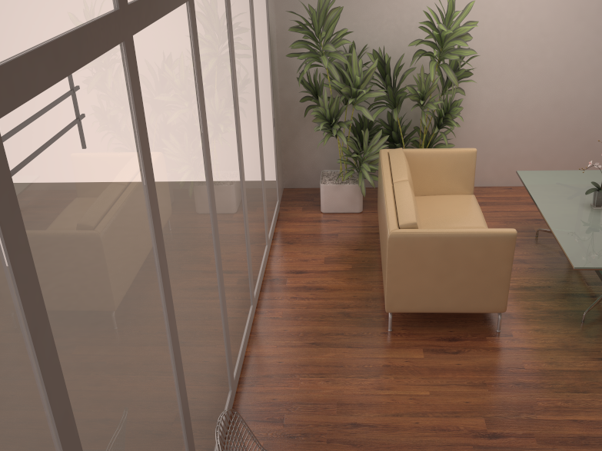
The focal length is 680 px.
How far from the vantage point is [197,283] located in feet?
10.9

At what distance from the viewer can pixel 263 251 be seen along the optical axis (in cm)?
576

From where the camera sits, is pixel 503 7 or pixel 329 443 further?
pixel 503 7

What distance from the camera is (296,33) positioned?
6.89 meters

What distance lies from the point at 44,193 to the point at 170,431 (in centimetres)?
143

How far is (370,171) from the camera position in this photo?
688cm

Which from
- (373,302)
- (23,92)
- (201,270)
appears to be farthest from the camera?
(373,302)

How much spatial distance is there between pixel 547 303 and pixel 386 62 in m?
2.78

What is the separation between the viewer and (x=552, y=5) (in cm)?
662

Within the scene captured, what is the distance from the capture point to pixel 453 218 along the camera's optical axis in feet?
18.6

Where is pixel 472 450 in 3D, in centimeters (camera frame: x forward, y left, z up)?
(378, -98, -129)

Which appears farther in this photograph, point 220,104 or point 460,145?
point 460,145

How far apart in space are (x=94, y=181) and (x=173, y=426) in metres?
1.27

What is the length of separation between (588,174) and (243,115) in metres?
3.25

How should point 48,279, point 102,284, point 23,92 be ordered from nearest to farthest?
point 23,92 < point 48,279 < point 102,284

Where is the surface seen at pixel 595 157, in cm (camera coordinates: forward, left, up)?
(720, -309, 70)

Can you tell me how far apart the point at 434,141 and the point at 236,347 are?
3.54 m

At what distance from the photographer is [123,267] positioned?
225 cm

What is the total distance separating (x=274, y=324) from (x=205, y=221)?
174 centimetres

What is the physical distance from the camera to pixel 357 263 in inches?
232

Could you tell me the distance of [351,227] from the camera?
6.59 m

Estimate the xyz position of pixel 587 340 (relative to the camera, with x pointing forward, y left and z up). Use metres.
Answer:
(4.73, -2.02, -0.81)

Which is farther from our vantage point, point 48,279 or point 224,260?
point 224,260
